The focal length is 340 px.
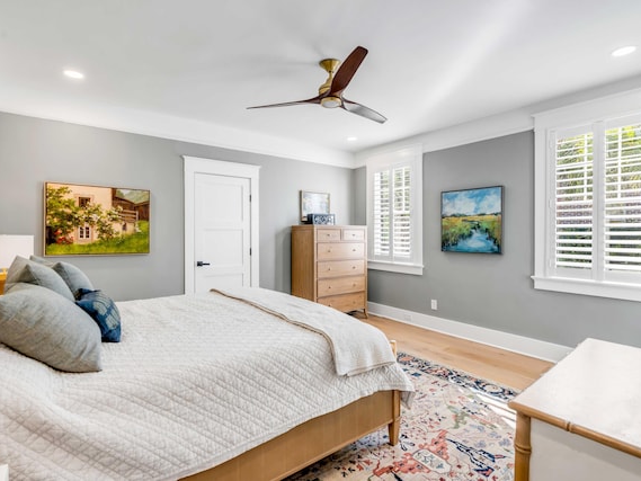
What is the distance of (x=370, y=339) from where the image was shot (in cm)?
193

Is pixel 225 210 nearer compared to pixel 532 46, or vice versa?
pixel 532 46

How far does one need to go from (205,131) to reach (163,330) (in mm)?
2888

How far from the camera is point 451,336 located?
417 cm

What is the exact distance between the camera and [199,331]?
185 centimetres

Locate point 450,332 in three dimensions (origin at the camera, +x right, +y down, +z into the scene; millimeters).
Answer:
(1639, 1169, 4236)

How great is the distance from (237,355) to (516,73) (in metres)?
3.02

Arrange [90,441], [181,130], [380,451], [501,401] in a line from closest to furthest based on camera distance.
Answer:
[90,441], [380,451], [501,401], [181,130]

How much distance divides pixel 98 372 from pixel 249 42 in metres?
2.17

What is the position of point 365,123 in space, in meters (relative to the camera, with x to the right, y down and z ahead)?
(0.54, -1.41, 4.04)

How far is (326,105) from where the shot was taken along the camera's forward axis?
2625 mm

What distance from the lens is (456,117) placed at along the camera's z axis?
3837 mm

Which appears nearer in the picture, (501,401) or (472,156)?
(501,401)

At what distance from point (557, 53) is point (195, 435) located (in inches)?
129

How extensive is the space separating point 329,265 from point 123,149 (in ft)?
9.06

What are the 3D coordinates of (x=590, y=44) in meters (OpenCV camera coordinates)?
(1.88, -1.36, 2.32)

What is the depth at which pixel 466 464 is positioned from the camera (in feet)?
6.25

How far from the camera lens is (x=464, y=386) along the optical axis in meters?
2.82

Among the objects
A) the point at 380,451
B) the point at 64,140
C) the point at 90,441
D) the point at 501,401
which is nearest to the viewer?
the point at 90,441

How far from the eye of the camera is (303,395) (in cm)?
162

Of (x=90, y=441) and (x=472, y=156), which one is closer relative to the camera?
(x=90, y=441)

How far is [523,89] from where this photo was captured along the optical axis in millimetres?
3078

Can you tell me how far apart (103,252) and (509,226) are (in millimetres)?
4307
